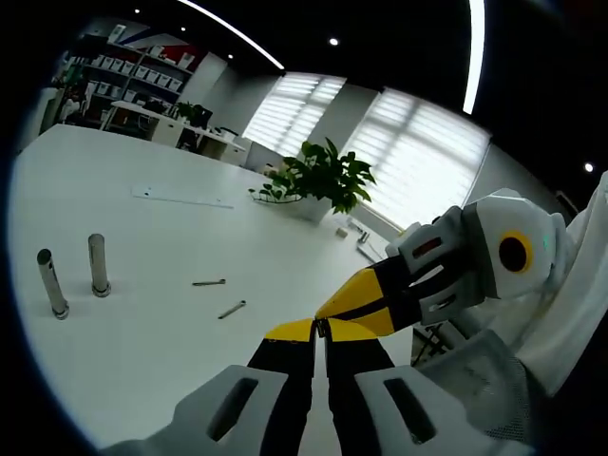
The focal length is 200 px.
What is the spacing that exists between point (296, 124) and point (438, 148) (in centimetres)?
225.4

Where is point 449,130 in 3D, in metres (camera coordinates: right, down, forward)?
(1.706, -1.299, 1.921)

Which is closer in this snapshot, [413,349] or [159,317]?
[159,317]

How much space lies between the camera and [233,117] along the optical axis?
152.01 inches

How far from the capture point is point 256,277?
31.8 cm

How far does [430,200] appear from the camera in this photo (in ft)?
6.836

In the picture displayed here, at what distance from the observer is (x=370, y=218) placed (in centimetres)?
239.4

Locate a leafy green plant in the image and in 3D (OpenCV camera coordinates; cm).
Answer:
[319, 176], at (1.2, -22.5, 79.2)

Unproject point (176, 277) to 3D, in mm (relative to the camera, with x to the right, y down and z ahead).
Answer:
(-181, 59, 209)

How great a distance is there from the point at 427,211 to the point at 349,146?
1344 millimetres

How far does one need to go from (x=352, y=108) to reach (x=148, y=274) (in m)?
3.071

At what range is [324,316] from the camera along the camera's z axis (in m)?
0.121

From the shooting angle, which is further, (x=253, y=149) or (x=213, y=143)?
(x=213, y=143)

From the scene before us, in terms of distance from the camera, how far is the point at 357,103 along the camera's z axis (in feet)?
8.133

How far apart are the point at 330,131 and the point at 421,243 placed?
2.944 metres

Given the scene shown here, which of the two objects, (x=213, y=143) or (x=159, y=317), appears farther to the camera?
(x=213, y=143)

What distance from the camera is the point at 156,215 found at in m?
0.281

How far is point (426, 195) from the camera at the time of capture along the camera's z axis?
2.109 metres
